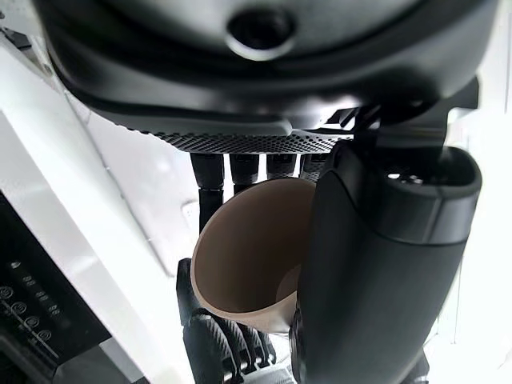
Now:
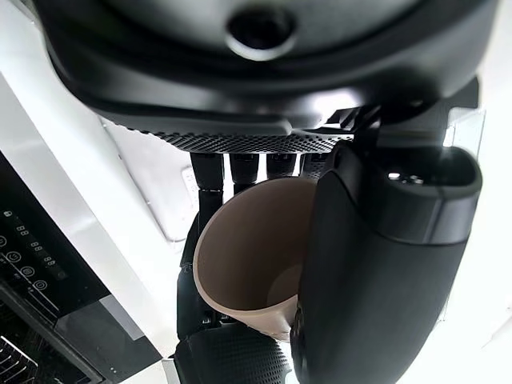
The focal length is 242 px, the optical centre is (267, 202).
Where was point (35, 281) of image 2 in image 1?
[39, 331]
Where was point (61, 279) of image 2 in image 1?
[65, 328]
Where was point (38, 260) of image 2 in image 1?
[43, 309]
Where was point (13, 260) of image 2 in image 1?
[18, 311]
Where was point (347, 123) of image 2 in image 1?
on the gripper
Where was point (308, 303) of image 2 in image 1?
on the gripper
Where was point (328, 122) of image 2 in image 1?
on the gripper
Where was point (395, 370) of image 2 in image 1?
on the gripper
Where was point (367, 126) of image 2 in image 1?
on the gripper
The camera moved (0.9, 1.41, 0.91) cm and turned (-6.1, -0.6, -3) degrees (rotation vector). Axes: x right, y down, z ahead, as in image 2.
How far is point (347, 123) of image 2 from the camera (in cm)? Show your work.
Match in image 1: it moves with the camera, so can't triangulate
Depth ≈ 7.4 cm
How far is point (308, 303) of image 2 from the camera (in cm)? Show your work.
Match in image 1: it moves with the camera, so can't triangulate
Depth ≈ 8.0 cm
